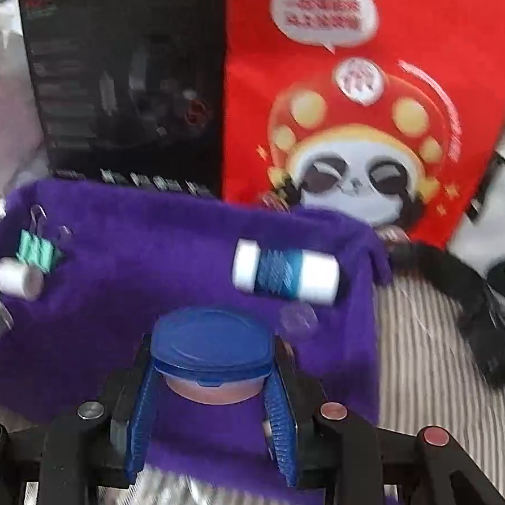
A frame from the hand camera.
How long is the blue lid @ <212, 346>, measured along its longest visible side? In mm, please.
37

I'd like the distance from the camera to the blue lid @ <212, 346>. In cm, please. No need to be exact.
10

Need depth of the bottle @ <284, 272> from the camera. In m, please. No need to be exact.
0.24

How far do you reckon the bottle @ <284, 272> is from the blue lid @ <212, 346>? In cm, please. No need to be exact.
15

